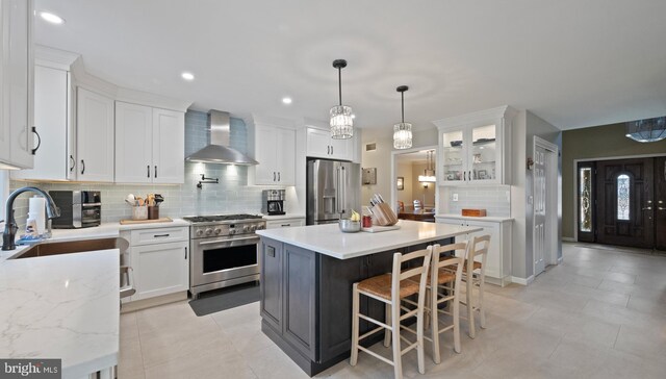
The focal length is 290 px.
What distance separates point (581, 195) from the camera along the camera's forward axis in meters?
7.09

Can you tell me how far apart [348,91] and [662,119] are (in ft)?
16.0

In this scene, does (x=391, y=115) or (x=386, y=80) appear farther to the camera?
(x=391, y=115)

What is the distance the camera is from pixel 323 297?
80.1 inches

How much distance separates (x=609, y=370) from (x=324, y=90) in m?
3.43

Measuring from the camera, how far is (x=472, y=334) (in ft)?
8.36

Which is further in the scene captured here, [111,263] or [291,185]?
[291,185]

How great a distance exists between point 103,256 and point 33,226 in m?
1.10

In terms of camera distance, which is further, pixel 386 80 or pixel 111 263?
pixel 386 80

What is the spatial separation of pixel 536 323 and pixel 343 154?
3394 millimetres

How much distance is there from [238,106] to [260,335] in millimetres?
2811

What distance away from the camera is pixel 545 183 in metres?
4.84

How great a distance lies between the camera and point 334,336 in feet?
6.96

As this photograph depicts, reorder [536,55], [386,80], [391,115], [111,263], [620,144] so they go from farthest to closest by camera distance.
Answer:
[620,144], [391,115], [386,80], [536,55], [111,263]

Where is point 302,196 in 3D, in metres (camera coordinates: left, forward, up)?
(0.49, 4.58, -0.11)

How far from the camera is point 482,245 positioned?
13.2ft

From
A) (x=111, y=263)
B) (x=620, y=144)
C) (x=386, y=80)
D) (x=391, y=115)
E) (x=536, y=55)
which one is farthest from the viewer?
(x=620, y=144)

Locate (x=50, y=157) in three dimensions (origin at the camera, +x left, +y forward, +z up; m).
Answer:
(2.48, 2.54, 0.28)

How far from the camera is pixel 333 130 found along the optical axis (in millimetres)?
2598

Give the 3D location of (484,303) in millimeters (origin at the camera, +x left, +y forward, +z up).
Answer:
(-1765, 3371, -1328)

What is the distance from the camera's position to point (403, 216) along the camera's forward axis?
6.52 metres

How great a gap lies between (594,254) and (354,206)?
5.10 meters

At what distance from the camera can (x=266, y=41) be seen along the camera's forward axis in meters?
2.23
